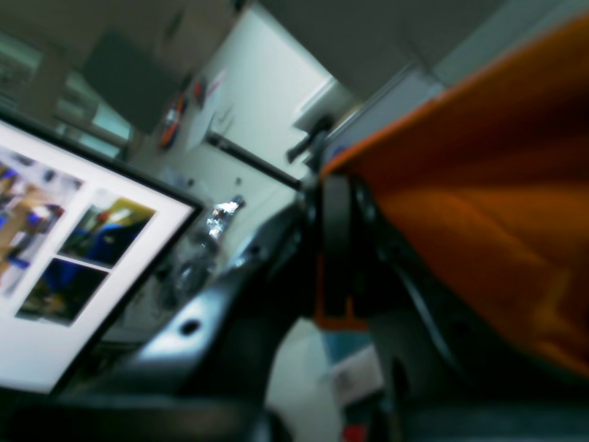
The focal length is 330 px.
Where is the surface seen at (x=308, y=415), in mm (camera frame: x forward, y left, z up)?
(429, -19, -252)

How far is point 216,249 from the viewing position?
72.8 cm

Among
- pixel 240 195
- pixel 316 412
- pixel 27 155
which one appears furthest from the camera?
pixel 240 195

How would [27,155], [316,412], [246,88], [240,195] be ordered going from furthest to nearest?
[246,88], [240,195], [316,412], [27,155]

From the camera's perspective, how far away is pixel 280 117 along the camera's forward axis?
2.574ft

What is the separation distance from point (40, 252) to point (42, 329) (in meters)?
0.122

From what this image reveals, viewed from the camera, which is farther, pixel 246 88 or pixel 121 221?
pixel 246 88

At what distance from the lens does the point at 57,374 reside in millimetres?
490

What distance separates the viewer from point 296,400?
17.83 inches

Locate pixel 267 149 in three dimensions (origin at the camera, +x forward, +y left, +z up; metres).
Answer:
(0.774, 0.059, 0.162)

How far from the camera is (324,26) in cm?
42.7

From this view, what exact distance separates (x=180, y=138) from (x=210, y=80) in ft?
0.840

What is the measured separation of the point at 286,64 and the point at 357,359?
0.741 m

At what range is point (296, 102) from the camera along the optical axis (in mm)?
747

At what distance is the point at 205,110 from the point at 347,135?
832 millimetres

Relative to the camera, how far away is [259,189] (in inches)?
28.25

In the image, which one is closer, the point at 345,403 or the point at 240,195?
the point at 345,403

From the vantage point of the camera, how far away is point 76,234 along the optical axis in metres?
0.391

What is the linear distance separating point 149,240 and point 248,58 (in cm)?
85.6

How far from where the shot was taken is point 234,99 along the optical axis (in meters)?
1.051

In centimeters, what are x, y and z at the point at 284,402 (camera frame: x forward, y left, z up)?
(46.5, 1.2, -25.2)

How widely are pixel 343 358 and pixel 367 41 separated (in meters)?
0.418
